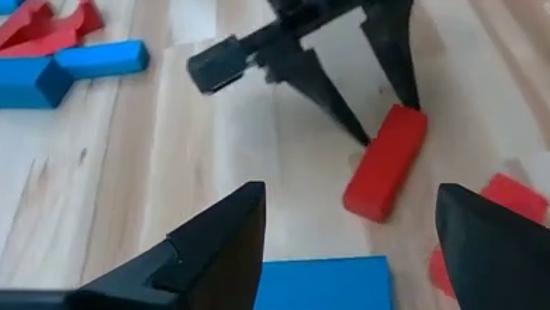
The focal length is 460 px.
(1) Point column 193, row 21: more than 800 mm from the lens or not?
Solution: no
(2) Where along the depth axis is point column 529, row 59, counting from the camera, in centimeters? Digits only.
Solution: 30.5
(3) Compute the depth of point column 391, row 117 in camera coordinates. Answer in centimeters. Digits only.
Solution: 27.9
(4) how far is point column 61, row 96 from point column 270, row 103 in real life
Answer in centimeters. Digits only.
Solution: 17.1
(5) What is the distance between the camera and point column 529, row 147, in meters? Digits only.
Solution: 0.264
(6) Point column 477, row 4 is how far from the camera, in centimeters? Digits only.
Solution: 34.9
